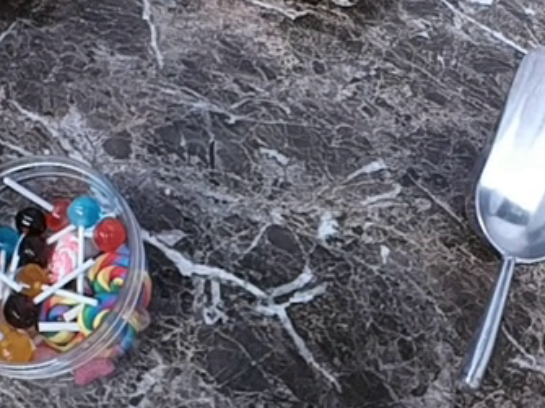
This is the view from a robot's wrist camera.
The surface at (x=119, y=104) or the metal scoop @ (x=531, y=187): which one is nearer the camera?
Pretty sure it's the metal scoop @ (x=531, y=187).

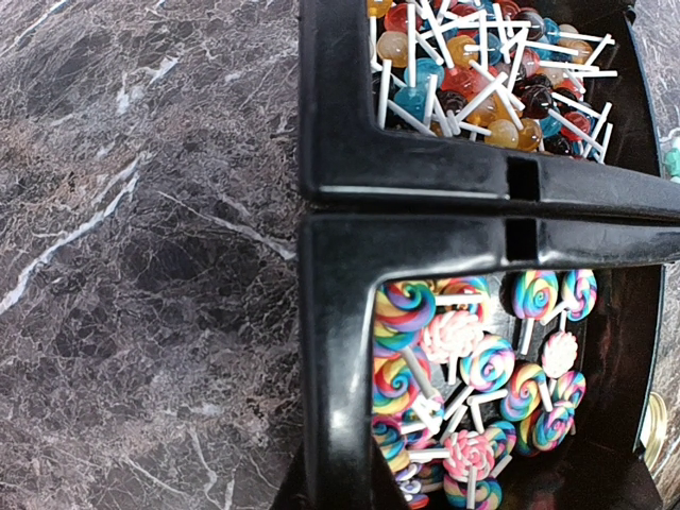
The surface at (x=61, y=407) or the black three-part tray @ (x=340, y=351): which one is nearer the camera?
Pretty sure it's the black three-part tray @ (x=340, y=351).

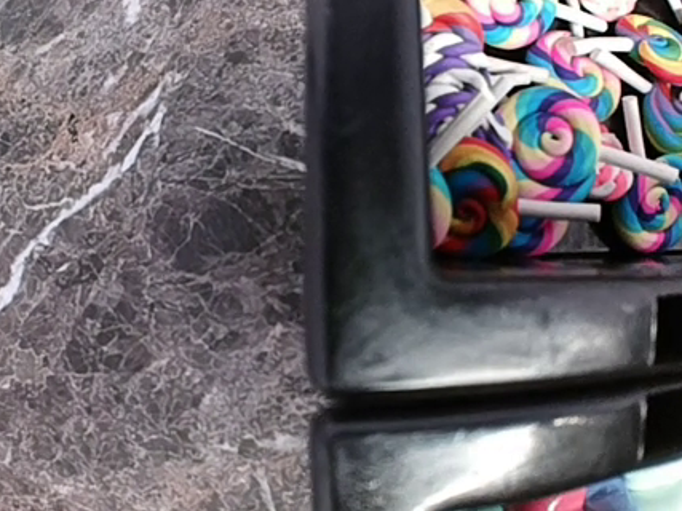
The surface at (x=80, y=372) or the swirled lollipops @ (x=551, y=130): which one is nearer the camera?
Pretty sure it's the swirled lollipops @ (x=551, y=130).

